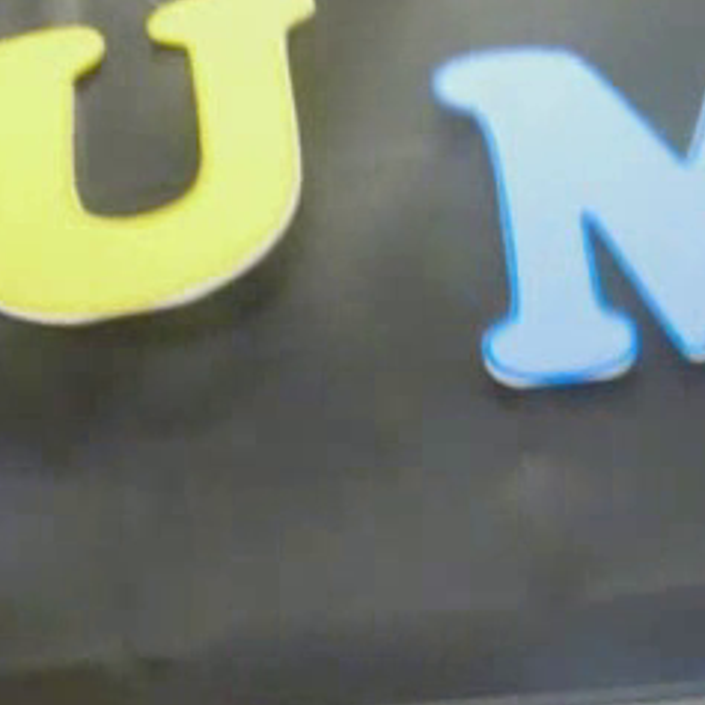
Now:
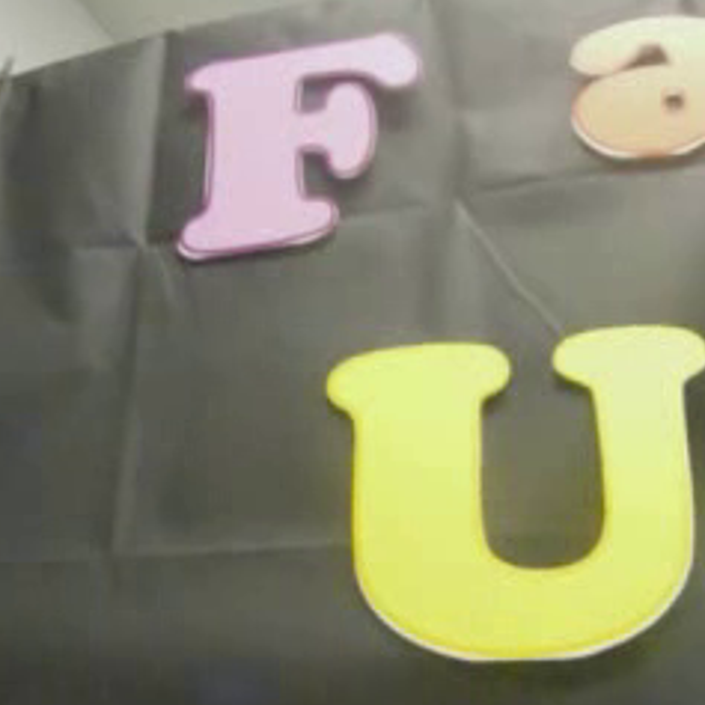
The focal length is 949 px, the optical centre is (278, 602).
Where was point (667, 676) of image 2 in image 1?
[299, 325]
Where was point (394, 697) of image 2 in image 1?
[5, 388]
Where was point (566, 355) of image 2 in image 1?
[162, 22]
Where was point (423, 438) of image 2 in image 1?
[14, 119]
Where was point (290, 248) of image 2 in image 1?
out of view
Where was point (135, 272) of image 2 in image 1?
out of view
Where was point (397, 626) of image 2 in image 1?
out of view
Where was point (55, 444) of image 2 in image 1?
out of view
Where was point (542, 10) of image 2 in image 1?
out of view
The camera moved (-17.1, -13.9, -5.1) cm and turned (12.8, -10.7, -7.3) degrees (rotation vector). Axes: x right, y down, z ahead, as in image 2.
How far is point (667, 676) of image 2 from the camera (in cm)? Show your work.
In image 1: (299, 325)
Lens distortion: too large to triangulate
Depth ≈ 75.7 cm
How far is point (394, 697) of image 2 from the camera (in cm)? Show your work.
In image 1: (5, 388)
Lens distortion: too large to triangulate
Depth ≈ 82.6 cm
